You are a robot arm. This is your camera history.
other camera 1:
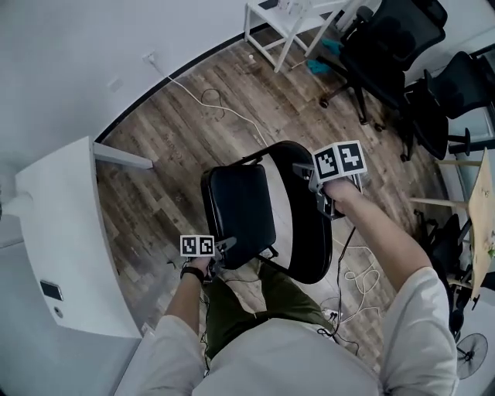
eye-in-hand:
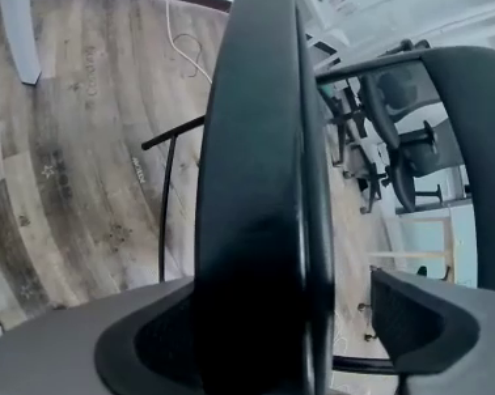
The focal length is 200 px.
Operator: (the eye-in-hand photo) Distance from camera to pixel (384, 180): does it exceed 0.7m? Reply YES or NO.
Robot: YES
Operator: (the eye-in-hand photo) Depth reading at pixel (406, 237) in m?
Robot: 2.09
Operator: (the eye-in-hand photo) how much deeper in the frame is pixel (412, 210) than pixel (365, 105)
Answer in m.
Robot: 0.34
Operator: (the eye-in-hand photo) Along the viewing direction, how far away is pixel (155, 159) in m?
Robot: 0.68
